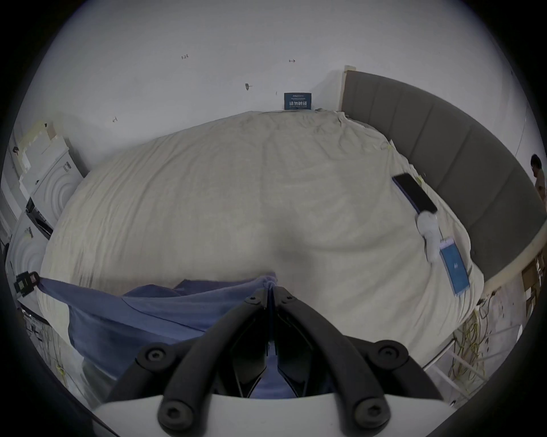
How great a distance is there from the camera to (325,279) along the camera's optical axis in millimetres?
258

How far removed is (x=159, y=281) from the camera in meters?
0.256

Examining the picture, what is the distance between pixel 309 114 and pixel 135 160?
0.981m

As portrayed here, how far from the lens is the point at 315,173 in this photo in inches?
16.45

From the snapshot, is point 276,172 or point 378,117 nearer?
point 276,172

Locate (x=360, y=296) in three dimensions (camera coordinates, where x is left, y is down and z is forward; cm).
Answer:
(-14.9, 13.4, 23.2)

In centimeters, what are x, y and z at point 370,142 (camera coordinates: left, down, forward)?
(-38.1, -30.0, 51.7)

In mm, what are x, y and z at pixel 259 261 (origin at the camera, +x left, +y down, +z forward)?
(25, 77, 284)

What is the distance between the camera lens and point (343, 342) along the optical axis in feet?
0.155

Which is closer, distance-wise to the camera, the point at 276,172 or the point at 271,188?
the point at 271,188

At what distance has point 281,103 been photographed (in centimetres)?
85.6

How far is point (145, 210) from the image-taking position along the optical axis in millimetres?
370

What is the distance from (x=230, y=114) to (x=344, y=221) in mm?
952

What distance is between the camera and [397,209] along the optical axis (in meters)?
0.332

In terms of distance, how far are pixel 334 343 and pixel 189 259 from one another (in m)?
0.307

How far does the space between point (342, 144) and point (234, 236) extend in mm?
489

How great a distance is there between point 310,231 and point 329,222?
0.047 metres

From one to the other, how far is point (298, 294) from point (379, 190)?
33.7cm

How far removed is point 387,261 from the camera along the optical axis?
0.262 metres

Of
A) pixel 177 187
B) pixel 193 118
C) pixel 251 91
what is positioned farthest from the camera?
pixel 193 118

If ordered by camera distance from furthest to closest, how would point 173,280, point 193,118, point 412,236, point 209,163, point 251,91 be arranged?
point 193,118
point 251,91
point 209,163
point 412,236
point 173,280

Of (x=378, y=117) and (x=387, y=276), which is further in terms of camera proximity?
(x=378, y=117)

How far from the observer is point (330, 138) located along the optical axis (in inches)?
21.39
